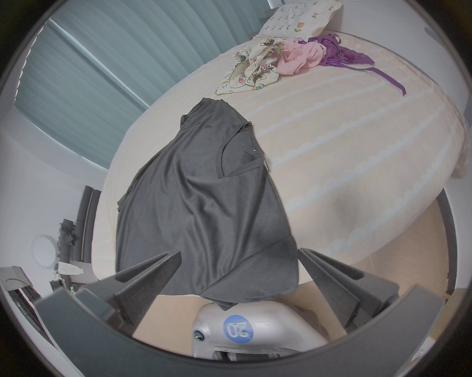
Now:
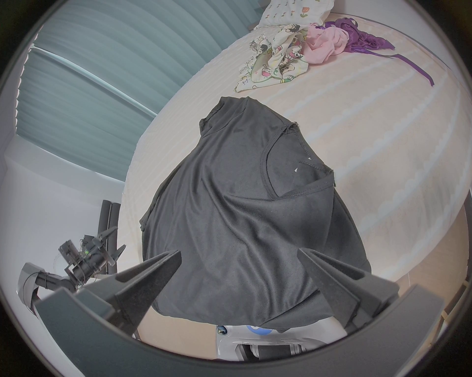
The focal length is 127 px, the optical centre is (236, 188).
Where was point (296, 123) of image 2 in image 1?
[250, 122]
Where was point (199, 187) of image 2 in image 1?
[169, 171]
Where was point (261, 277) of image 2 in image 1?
[201, 244]
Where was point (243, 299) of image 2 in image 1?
[187, 265]
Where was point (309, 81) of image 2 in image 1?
[275, 89]
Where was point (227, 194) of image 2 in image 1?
[189, 176]
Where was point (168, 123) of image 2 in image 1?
[157, 116]
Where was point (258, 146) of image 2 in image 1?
[218, 140]
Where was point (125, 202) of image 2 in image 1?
[106, 187]
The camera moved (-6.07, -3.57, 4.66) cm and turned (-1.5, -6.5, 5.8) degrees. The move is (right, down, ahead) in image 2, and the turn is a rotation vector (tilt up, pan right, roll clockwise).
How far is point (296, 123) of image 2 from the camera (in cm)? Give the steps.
In image 1: (250, 122)
Lens distortion: too large to triangulate
Depth ≈ 20.2 cm
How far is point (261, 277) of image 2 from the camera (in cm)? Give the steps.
In image 1: (201, 244)
Lens distortion: too large to triangulate
Depth ≈ 15.7 cm
